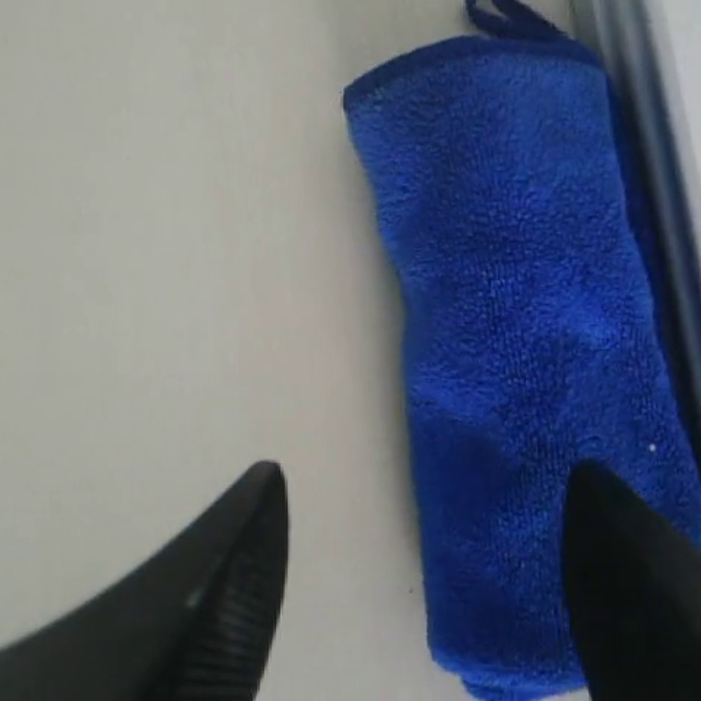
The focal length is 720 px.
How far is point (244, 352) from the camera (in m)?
0.186
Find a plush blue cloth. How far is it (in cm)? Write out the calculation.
Location: (533, 365)
Endpoints: (403, 373), (656, 333)
Apparent size = √((656 - 403)² + (373 - 333)²) = 256 px
True size ≈ 6.1 cm
Depth = focal length × true size / apparent size = 720 × 6.1 / 256 = 17.2 cm
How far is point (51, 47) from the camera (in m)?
0.181
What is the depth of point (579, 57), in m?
0.177
